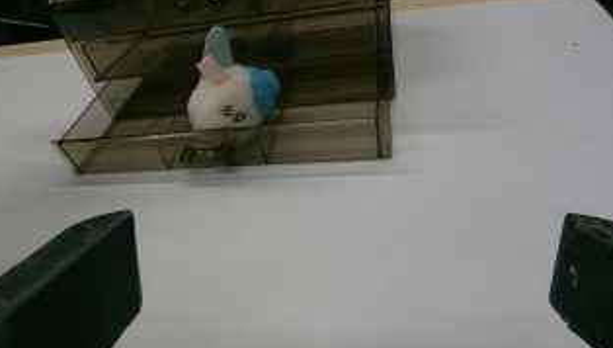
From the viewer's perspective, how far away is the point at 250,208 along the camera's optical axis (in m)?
0.250

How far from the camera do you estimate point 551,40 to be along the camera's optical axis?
347 millimetres

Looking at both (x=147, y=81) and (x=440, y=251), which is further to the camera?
(x=147, y=81)

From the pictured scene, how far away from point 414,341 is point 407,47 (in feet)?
0.927

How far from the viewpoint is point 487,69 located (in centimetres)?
32.9

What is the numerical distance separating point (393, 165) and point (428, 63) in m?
0.134

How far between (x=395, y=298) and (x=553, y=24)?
1.012 ft

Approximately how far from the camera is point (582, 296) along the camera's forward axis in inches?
3.11

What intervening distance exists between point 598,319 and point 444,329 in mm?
102

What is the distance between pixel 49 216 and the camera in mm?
279

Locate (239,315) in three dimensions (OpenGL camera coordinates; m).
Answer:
(-0.031, -0.066, -0.193)

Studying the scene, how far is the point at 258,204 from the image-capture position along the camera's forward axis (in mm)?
252

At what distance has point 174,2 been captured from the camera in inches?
11.25

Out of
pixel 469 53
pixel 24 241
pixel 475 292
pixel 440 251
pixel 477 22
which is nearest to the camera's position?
pixel 475 292

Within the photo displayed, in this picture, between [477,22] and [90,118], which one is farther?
[477,22]

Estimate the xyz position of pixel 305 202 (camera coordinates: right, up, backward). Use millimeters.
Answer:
(-1, -17, -246)

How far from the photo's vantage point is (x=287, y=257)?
0.215 meters

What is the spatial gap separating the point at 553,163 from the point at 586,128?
0.135 feet

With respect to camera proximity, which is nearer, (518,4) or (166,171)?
(166,171)

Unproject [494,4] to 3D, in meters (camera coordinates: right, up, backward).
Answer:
(0.184, 0.165, -0.423)

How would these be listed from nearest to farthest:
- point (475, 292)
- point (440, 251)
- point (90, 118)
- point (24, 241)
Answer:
point (475, 292) → point (440, 251) → point (24, 241) → point (90, 118)

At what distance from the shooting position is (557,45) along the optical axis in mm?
337

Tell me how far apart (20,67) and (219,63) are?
1.425ft
